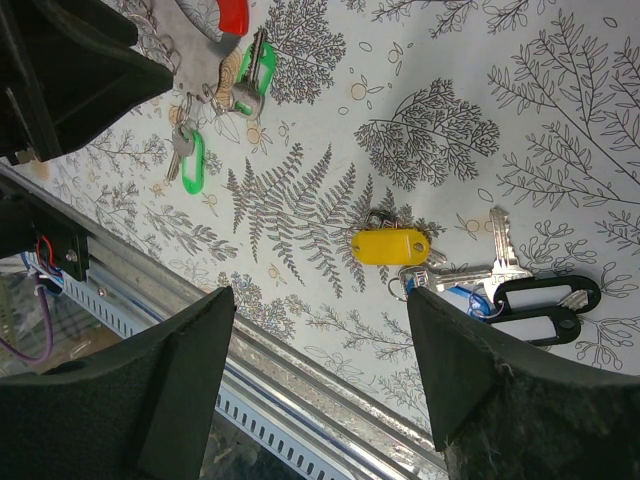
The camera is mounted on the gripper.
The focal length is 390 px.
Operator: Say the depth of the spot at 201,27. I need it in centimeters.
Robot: approx. 25 cm
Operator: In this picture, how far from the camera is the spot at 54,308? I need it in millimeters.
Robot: approx. 520 mm
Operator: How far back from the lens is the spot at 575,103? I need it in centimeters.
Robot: approx. 17 cm
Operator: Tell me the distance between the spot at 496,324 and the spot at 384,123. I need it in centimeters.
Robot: approx. 13 cm
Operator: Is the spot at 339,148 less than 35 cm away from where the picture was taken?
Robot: yes
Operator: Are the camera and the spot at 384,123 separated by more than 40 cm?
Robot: no
